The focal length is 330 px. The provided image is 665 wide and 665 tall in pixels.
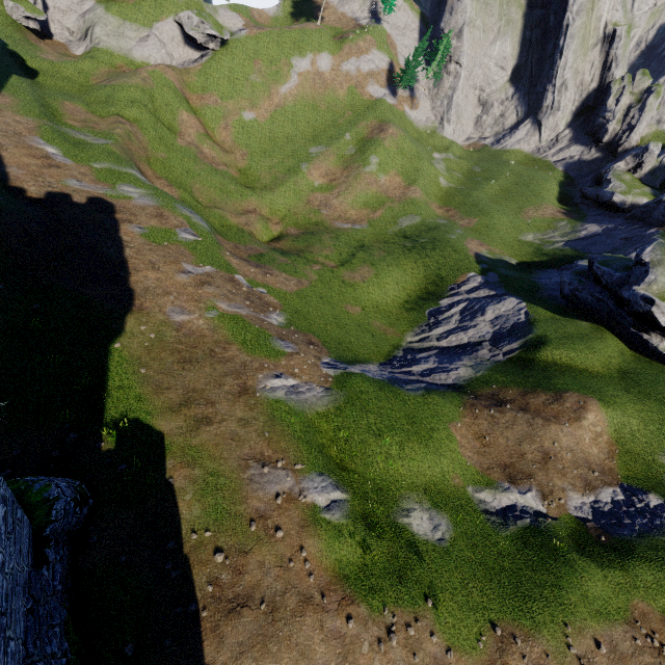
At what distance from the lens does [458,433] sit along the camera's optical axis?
20.8 m

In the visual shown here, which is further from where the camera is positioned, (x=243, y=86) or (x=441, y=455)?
(x=243, y=86)

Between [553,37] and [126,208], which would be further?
[553,37]

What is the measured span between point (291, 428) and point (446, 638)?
34.4 ft

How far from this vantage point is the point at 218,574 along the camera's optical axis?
1169cm

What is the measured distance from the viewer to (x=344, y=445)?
18.9 meters

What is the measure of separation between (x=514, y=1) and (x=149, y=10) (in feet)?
210

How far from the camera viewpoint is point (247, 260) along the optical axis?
33938 mm

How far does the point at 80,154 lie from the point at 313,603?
37908 millimetres

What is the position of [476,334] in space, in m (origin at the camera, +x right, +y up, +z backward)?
(13.80, -0.15, -31.88)

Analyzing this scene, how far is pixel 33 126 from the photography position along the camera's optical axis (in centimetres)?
2936

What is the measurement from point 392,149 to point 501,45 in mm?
34000

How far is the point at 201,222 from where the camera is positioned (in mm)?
30750

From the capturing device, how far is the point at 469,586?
14.2 metres

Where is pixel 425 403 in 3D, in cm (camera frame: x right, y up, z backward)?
(614, -470, -2197)

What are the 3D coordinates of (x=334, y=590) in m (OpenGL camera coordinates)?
(0.06, -9.73, -12.52)

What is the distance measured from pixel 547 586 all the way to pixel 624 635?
301 centimetres

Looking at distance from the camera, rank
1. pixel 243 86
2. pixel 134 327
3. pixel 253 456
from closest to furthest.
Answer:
1. pixel 253 456
2. pixel 134 327
3. pixel 243 86

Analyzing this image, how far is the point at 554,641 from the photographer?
43.0ft

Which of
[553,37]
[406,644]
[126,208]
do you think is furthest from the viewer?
[553,37]

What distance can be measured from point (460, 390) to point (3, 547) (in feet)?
81.0

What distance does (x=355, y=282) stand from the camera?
37.3 meters

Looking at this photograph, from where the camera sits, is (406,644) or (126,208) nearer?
(406,644)
